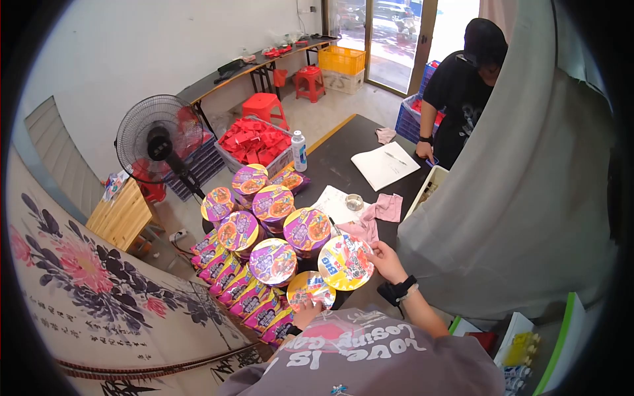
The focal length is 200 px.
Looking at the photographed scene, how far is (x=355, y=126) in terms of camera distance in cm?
109.8

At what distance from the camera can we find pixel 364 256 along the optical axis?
491mm

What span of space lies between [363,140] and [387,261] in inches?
29.20

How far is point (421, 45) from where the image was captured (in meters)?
1.719

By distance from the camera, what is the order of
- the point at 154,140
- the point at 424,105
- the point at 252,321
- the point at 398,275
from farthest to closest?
the point at 424,105 > the point at 154,140 > the point at 252,321 > the point at 398,275

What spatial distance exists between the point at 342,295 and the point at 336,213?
321 millimetres

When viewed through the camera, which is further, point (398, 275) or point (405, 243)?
point (405, 243)

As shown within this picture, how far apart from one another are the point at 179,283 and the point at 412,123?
2.277m

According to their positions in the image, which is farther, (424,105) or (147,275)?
(424,105)

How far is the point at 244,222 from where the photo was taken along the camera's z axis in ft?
1.911

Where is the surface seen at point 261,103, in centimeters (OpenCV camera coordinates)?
(-51.5, -84.6, 172.8)

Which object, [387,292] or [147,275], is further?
[147,275]

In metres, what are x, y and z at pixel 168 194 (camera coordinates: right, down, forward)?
(-1.543, 0.010, 1.717)

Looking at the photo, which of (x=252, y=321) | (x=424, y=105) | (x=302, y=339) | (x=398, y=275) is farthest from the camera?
(x=424, y=105)

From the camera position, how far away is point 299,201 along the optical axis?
84.9cm

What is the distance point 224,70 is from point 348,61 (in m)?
1.600

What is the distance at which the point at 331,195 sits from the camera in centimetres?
85.5

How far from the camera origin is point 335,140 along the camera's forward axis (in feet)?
3.409

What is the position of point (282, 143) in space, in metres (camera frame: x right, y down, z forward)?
(-0.252, -0.381, 1.491)

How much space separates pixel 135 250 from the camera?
3.717 feet

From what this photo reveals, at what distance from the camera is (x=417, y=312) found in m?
0.355

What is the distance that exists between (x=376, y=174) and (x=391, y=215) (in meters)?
0.211

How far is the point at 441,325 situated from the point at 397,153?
2.747ft
